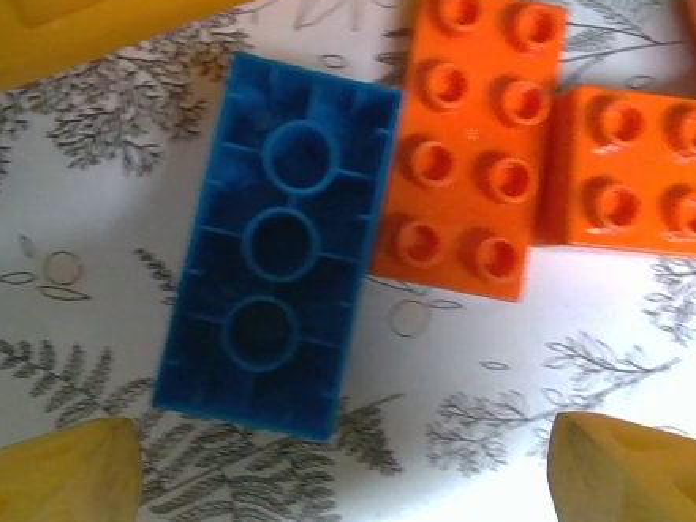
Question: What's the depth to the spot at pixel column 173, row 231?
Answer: 0.129 meters

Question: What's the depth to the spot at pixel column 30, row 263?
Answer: 0.126 meters

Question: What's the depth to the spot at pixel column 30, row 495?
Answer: 0.069 meters

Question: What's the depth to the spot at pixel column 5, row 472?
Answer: 0.074 meters

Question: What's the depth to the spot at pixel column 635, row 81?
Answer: 0.140 meters

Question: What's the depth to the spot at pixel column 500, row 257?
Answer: 0.125 meters

